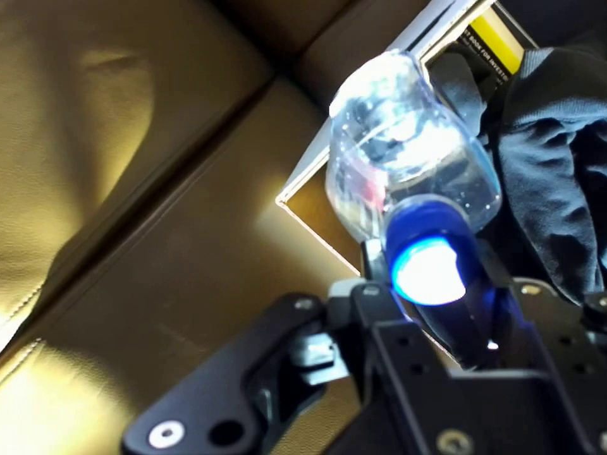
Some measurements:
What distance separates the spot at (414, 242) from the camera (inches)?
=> 6.1
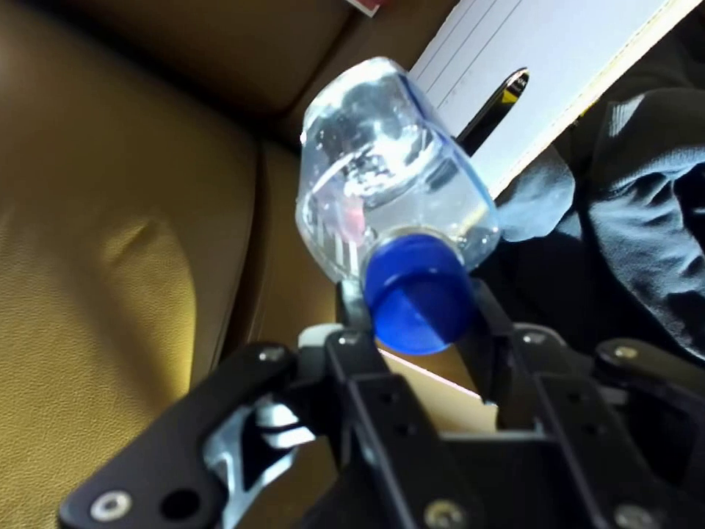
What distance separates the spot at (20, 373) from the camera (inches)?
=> 10.7
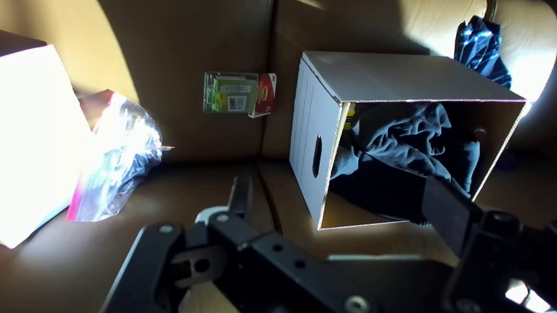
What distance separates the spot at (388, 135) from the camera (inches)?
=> 26.4
